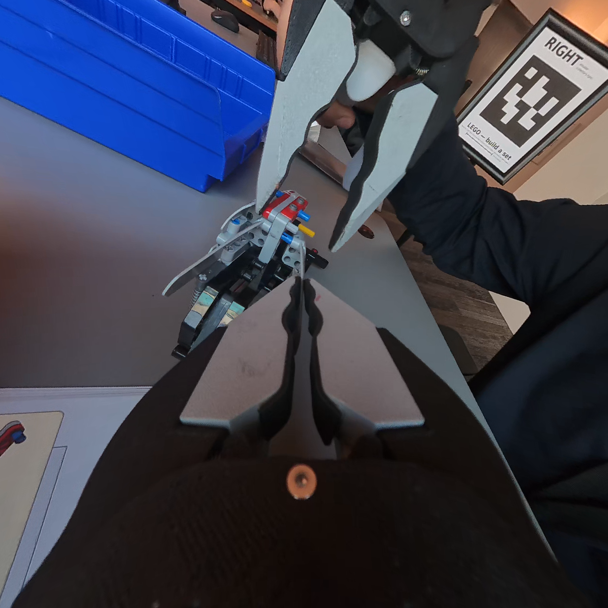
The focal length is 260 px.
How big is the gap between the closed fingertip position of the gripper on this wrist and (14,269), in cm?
18.3

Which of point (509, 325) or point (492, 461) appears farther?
point (509, 325)

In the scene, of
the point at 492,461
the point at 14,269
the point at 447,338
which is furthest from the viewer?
the point at 447,338

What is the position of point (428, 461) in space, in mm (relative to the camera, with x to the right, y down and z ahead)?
(28, 35, 57)

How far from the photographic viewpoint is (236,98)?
37.4cm

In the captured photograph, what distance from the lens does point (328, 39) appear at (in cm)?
12.3

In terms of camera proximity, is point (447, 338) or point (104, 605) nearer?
point (104, 605)

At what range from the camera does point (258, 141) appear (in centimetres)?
35.0

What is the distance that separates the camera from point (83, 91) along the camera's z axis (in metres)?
0.228

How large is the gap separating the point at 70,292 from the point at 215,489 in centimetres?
18.6

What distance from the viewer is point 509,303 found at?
89.28 inches

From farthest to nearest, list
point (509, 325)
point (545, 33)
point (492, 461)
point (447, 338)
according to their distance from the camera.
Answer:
1. point (509, 325)
2. point (545, 33)
3. point (447, 338)
4. point (492, 461)

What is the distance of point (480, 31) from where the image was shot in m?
3.526

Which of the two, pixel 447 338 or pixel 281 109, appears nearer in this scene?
pixel 281 109

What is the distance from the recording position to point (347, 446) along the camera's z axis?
7.3 cm

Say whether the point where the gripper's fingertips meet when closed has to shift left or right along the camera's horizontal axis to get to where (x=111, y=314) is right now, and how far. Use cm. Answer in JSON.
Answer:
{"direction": "left", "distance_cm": 12.8}

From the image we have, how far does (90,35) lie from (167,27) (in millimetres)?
208

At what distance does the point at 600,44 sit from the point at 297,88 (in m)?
0.982

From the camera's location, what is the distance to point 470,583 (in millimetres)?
39

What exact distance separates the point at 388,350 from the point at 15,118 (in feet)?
1.259

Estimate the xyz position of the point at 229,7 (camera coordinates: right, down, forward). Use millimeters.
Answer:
(-537, -2148, 1846)

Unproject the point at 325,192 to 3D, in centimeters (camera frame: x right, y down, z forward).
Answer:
(3.6, -18.8, 43.1)

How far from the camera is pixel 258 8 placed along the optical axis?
196.7cm

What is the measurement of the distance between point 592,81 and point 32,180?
3.626 ft

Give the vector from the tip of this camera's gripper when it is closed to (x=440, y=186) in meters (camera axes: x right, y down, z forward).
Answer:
(0.167, -0.128, 0.159)

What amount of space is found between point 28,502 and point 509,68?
1142 millimetres

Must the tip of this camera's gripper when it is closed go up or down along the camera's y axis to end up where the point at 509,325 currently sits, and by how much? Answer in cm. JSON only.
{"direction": "down", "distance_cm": 20.1}
